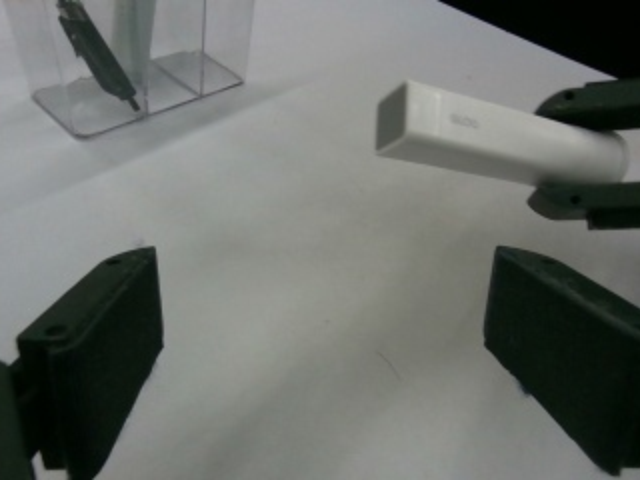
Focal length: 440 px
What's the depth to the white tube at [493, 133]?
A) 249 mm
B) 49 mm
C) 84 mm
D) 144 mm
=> D) 144 mm
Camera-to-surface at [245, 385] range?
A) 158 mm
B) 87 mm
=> A) 158 mm
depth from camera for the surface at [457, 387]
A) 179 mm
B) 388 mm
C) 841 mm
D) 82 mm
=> A) 179 mm
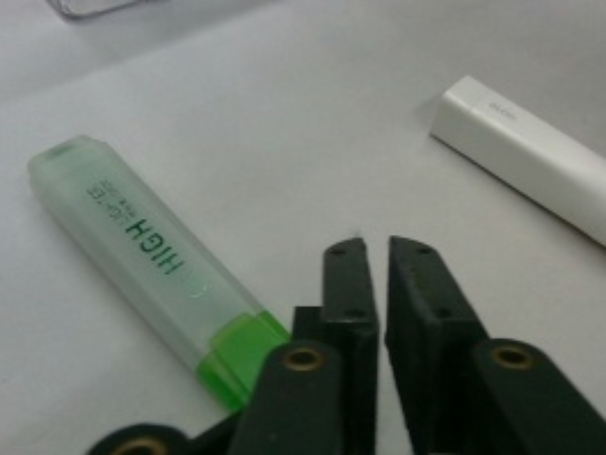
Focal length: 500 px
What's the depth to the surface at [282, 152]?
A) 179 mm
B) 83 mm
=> A) 179 mm
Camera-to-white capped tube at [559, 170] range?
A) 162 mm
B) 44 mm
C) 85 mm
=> A) 162 mm
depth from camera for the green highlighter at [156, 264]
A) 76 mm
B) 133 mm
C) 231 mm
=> B) 133 mm
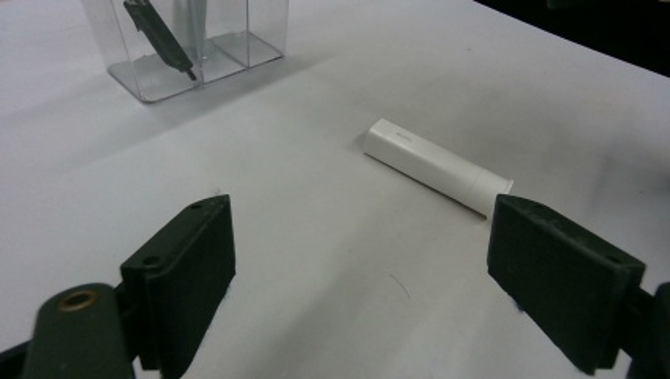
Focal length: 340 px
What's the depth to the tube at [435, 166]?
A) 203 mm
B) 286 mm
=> A) 203 mm
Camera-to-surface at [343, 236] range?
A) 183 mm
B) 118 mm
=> A) 183 mm
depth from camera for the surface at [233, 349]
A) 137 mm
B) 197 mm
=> A) 137 mm
